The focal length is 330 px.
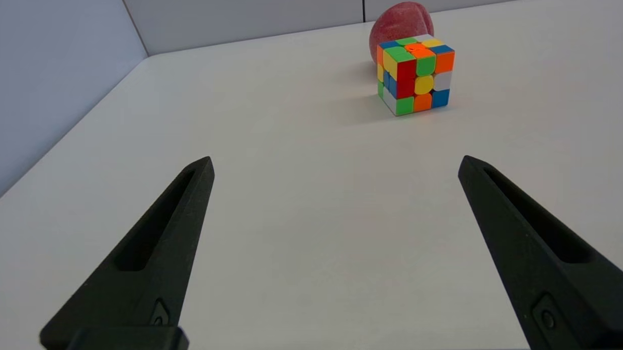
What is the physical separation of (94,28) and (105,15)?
0.131 ft

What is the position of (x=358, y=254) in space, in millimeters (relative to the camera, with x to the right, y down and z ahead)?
(30, 51, 208)

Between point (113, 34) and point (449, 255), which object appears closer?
point (449, 255)

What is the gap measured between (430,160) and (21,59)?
452 millimetres

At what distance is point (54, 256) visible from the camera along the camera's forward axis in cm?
24.8

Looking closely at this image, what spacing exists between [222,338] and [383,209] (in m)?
0.133

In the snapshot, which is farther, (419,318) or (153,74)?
(153,74)

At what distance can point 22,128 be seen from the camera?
14.28 inches

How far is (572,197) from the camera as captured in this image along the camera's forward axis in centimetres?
21.6

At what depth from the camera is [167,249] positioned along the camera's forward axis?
0.079m

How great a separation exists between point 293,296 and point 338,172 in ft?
0.378

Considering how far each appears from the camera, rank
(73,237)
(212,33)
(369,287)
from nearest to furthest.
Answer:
(369,287), (73,237), (212,33)

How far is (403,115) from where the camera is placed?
32.6cm

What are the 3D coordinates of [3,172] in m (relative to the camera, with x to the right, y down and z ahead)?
(-0.318, -0.002, 0.339)

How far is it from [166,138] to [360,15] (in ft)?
1.324

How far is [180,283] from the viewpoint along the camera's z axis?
84mm

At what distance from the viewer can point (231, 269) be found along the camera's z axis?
214 mm

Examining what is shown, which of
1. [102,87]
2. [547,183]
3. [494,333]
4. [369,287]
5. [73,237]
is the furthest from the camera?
[102,87]

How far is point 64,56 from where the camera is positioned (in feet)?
1.408

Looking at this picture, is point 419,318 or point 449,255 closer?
point 419,318

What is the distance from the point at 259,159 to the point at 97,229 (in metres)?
0.144

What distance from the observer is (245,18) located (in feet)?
1.906

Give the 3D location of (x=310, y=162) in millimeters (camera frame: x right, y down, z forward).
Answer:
(0, -11, 290)
